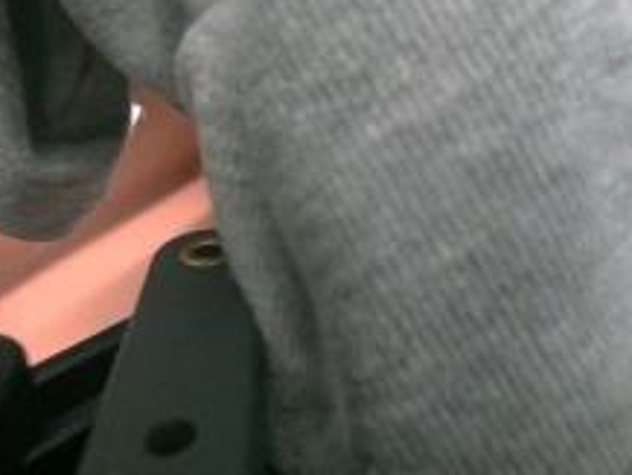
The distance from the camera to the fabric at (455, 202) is 6 centimetres.
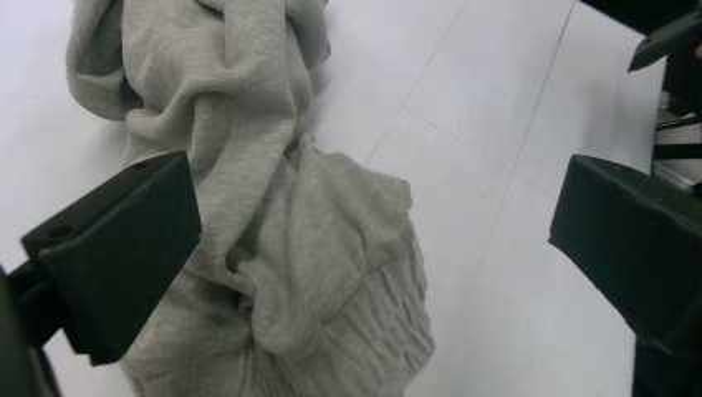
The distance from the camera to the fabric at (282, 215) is 13 centimetres.
